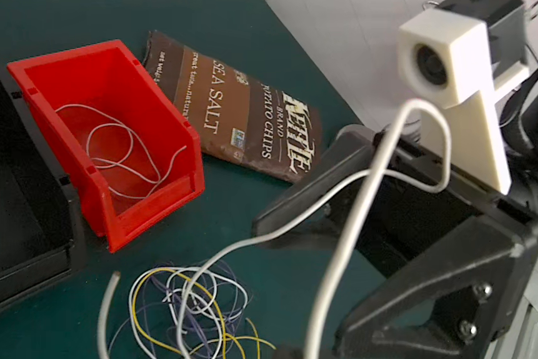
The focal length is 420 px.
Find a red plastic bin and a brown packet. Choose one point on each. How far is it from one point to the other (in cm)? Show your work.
Red plastic bin: pixel (96, 77), depth ≈ 46.5 cm
Brown packet: pixel (259, 130), depth ≈ 58.1 cm
Gap in the image plane ≈ 17.5 cm
Depth gap = 58.1 - 46.5 = 11.6 cm
Total distance = √(gap in the image plane² + depth gap²) = √(17.5² + 11.6²) = 21.0 cm
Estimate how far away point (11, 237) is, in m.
0.366
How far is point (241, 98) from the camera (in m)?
0.592
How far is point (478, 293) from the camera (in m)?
0.181
